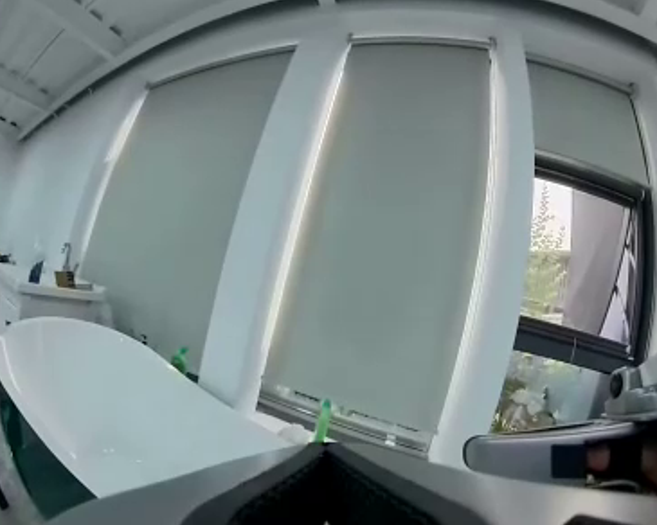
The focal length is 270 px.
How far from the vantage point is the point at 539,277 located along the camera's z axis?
3.384ft

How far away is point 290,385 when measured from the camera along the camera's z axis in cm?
103.7

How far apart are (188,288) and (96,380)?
2.007 feet

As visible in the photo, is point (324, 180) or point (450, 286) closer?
point (450, 286)

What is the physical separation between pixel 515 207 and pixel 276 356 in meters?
1.066

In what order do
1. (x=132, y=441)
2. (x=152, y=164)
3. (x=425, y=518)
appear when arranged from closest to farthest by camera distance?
1. (x=425, y=518)
2. (x=132, y=441)
3. (x=152, y=164)

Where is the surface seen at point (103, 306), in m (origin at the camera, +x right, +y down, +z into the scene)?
(-1.228, 0.196, 1.212)

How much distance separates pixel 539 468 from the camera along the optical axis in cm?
10.3

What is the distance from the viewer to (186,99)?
5.499 ft

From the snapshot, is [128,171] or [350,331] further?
[128,171]

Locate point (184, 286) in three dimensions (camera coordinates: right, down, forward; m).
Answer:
(-0.740, 0.108, 1.295)

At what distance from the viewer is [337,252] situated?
1.125 metres

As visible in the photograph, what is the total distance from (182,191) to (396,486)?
169.6cm

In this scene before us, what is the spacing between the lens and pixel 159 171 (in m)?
1.557

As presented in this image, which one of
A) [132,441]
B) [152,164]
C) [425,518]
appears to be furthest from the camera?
[152,164]

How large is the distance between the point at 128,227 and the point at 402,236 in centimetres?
163.1

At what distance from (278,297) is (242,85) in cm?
136.0

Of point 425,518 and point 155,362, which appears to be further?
point 155,362

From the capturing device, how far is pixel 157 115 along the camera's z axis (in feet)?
5.680

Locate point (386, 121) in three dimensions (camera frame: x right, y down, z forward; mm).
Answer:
(265, -661, 1220)

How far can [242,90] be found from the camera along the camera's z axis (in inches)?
60.15

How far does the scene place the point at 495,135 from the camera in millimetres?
1024

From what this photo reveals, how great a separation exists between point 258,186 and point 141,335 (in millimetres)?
1057
